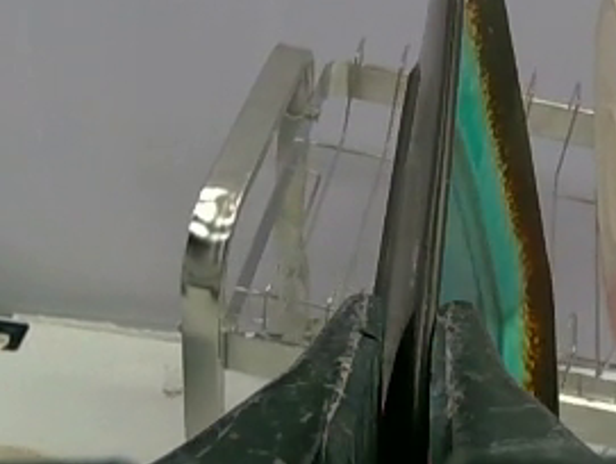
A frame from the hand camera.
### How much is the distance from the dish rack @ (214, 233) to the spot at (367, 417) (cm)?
About 32.9cm

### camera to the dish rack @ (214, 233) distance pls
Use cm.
About 42.5cm

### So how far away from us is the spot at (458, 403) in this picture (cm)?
About 9.5cm

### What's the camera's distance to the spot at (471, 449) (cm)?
About 8.2cm

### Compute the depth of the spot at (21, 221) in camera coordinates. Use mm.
About 854mm

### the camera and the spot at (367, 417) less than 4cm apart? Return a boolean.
False

